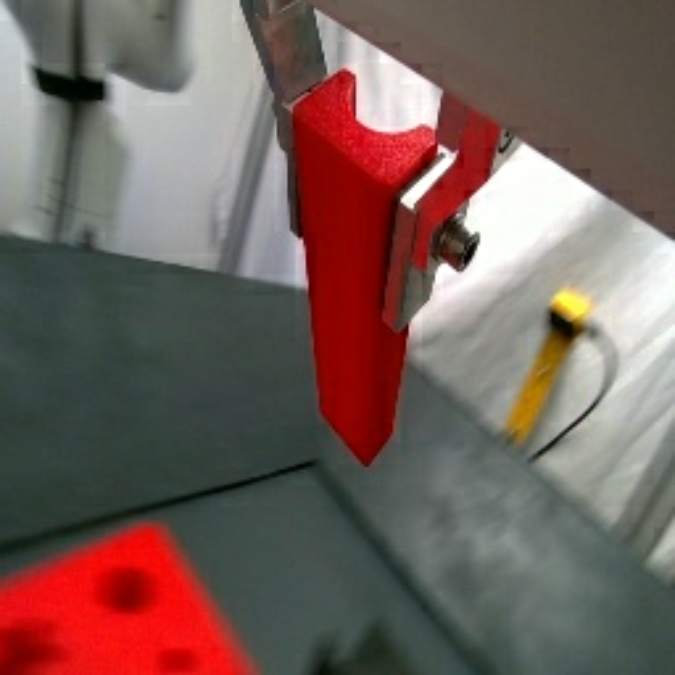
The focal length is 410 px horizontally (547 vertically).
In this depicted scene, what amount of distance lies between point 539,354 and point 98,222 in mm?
647

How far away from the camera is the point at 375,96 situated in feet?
2.75

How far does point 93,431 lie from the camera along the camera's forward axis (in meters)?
0.40

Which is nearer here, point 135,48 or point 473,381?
point 135,48

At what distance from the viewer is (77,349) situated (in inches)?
15.81

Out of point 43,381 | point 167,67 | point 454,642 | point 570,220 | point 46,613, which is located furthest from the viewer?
point 570,220

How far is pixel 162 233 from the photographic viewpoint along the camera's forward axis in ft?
3.25

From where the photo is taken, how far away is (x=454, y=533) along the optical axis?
21.12 inches

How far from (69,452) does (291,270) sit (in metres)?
0.62

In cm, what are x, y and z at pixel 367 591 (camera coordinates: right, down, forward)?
(4.5, 22.4, 48.7)

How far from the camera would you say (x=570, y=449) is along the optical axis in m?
0.62

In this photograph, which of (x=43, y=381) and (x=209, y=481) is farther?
(x=209, y=481)

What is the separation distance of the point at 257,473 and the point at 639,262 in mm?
570

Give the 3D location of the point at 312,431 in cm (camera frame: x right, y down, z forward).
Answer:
(-2.6, 10.4, 63.5)

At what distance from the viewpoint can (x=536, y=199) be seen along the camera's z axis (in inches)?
25.39

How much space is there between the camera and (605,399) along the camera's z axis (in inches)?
23.33

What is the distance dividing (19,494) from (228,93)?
0.85 m

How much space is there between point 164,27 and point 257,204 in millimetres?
474

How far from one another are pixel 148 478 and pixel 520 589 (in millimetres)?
441

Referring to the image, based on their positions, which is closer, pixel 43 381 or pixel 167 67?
pixel 43 381

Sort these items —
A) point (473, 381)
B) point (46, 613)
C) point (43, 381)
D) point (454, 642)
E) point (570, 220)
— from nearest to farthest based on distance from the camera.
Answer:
point (46, 613) < point (43, 381) < point (454, 642) < point (570, 220) < point (473, 381)

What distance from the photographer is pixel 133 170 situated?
2.943 feet

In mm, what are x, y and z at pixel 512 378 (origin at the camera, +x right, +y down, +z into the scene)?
(298, 46, 669)
